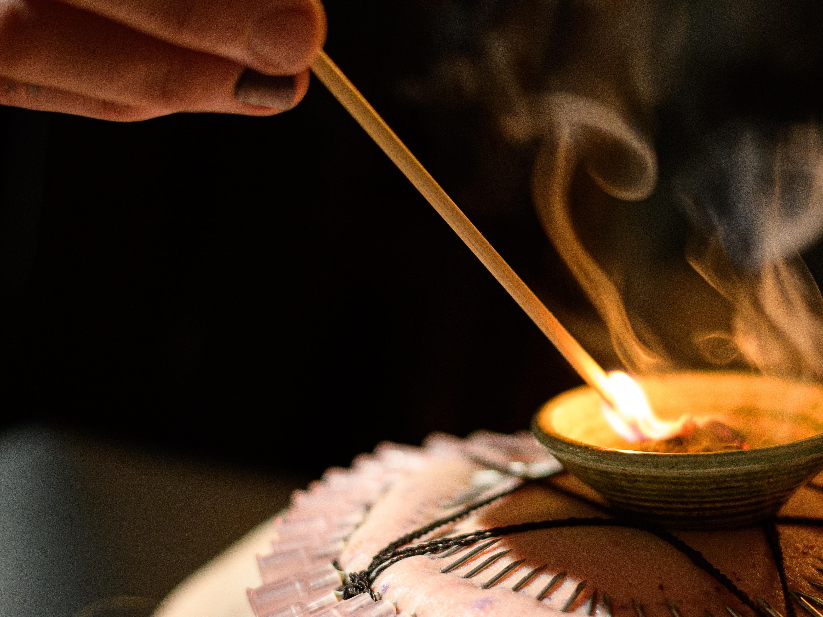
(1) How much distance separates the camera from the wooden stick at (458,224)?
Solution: 220 mm
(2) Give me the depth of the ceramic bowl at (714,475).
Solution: 204 mm
